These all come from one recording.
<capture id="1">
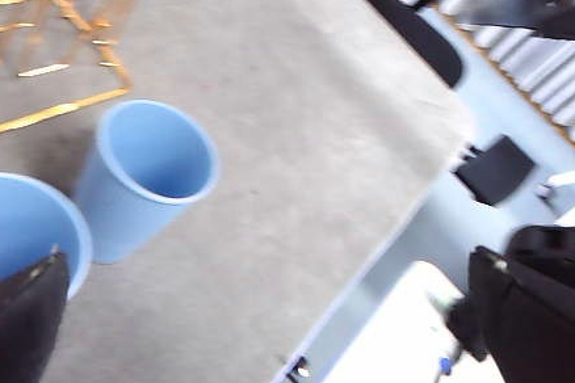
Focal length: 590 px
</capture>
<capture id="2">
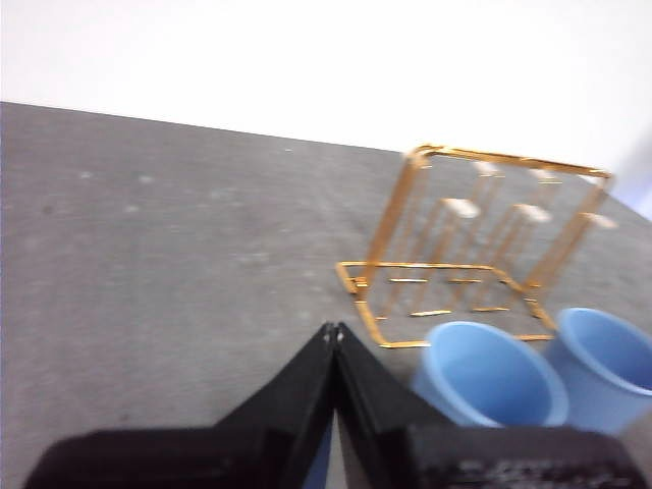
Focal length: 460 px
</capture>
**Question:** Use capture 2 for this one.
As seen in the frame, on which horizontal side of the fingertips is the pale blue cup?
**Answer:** right

